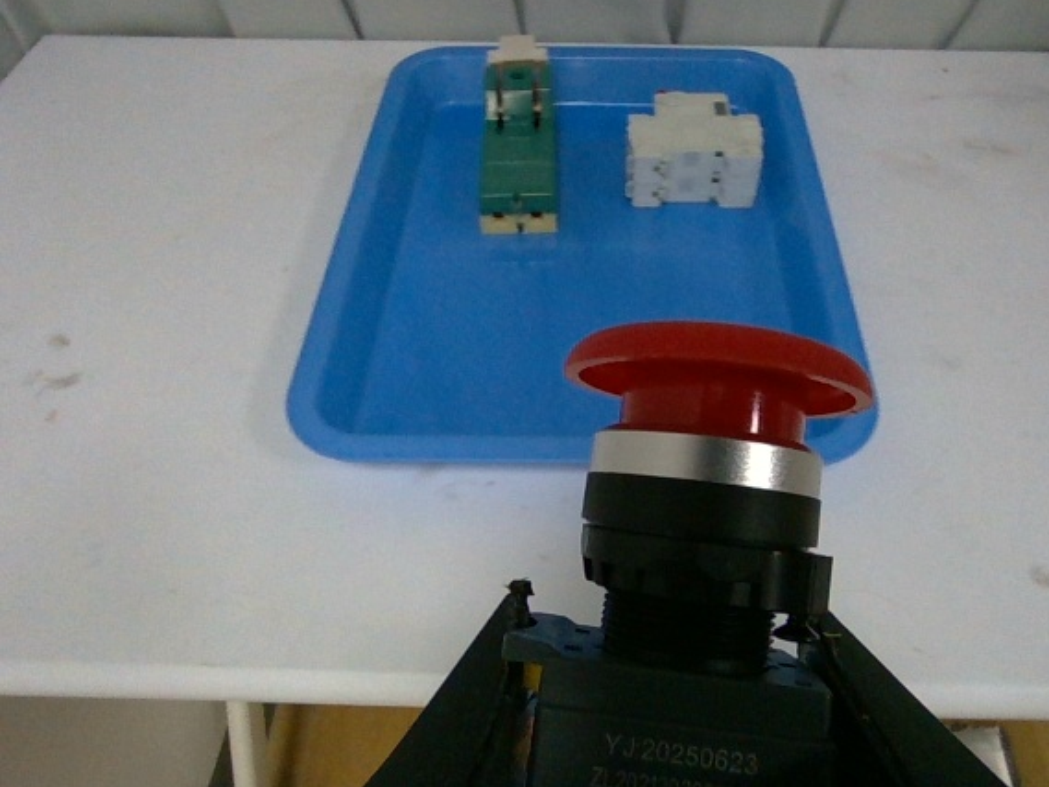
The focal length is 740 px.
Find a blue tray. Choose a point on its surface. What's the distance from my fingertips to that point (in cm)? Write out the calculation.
Where the fingertips would meet: pixel (653, 599), depth ≈ 10.2 cm
Blue tray: pixel (399, 360), depth ≈ 37.2 cm
Forward = object depth - fingertip depth = 37.2 - 10.2 = 27.0 cm
Right of the fingertips ≈ -10.5 cm
Down from the fingertips ≈ -6.4 cm
Distance = √(forward² + right² + down²) = √(27.0² + (-10.5)² + (-6.4)²) = 29.7 cm
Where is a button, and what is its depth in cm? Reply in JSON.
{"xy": [710, 452], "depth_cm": 7.9}
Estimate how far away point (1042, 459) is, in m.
0.343
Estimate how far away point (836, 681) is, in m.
0.081
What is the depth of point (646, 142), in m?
0.415
